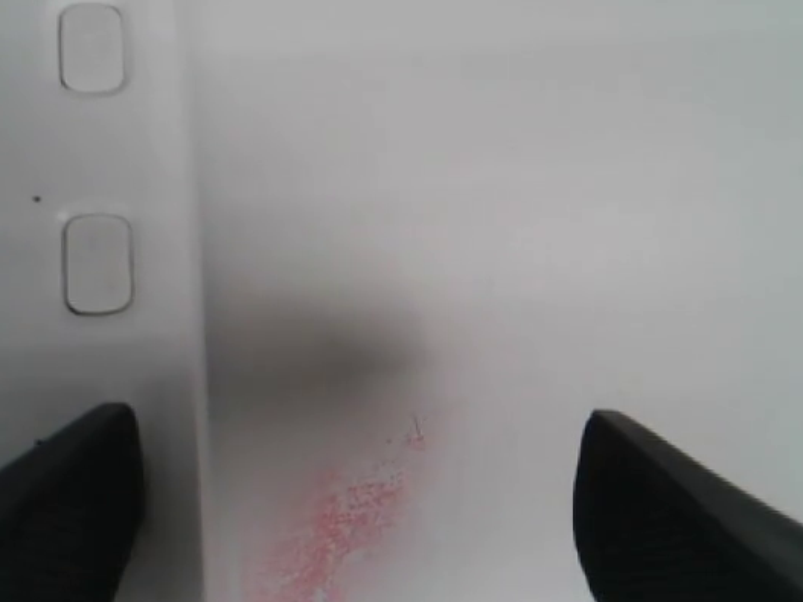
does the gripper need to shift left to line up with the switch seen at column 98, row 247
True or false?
true
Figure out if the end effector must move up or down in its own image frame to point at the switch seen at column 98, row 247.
up
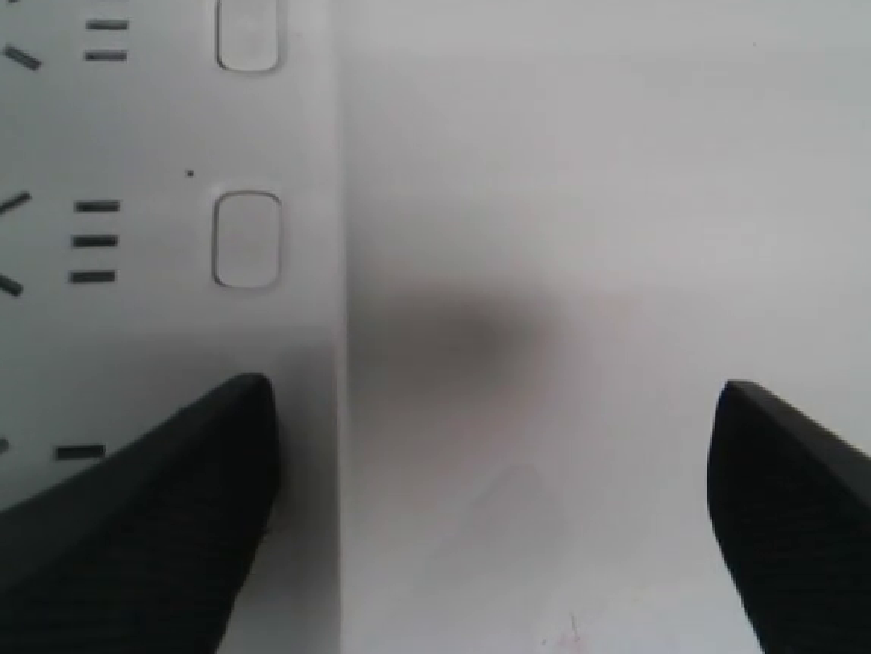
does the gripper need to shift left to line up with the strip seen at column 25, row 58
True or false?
true
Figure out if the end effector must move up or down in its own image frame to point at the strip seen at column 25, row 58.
up
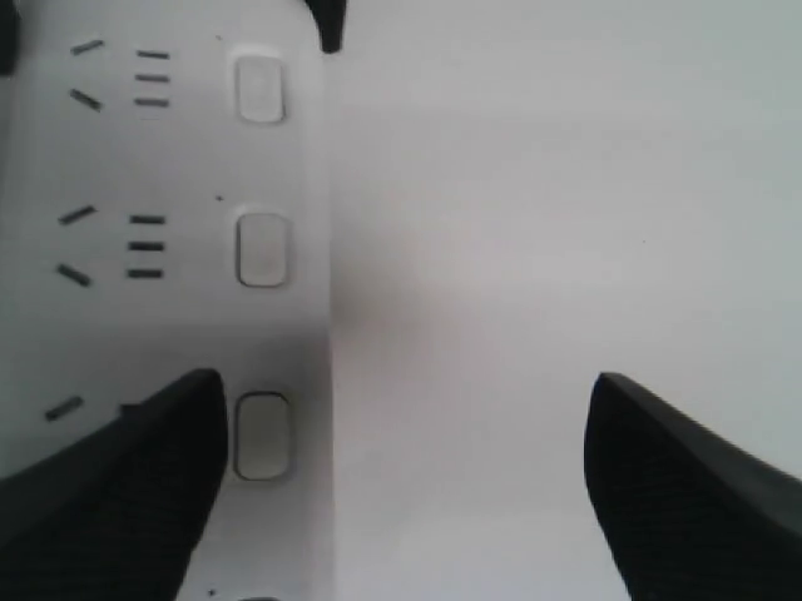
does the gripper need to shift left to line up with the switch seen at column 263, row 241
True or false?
true
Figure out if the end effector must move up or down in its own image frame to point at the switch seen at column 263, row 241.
up
